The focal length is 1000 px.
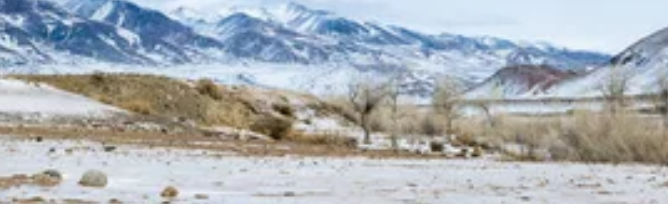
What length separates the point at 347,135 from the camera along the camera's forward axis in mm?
56146

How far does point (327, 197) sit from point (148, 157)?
28.7 ft

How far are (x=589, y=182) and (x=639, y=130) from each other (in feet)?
69.8

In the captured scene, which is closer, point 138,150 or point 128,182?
point 128,182

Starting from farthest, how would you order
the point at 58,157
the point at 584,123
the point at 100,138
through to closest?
the point at 584,123, the point at 100,138, the point at 58,157

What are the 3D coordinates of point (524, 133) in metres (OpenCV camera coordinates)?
(11.38, 1.86, 59.01)

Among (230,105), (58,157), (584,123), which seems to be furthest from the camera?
(230,105)

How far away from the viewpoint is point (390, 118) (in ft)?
236

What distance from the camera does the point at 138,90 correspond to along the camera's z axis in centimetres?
5850

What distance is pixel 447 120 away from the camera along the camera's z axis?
7071 cm

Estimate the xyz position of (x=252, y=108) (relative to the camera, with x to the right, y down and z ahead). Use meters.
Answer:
(-5.25, 0.41, 65.23)

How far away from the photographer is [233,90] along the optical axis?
226 ft

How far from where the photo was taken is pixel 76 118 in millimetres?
42972

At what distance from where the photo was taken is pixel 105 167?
21.4 metres

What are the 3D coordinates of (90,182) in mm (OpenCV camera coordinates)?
(-4243, 1420, 17609)

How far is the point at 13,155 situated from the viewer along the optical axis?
23.7 meters

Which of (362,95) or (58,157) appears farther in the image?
(362,95)

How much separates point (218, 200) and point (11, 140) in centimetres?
1476

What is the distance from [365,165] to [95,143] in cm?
943

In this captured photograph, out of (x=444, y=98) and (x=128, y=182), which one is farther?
(x=444, y=98)

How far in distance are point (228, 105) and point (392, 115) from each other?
12165 mm

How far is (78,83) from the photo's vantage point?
190ft

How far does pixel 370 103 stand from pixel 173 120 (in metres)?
14.7
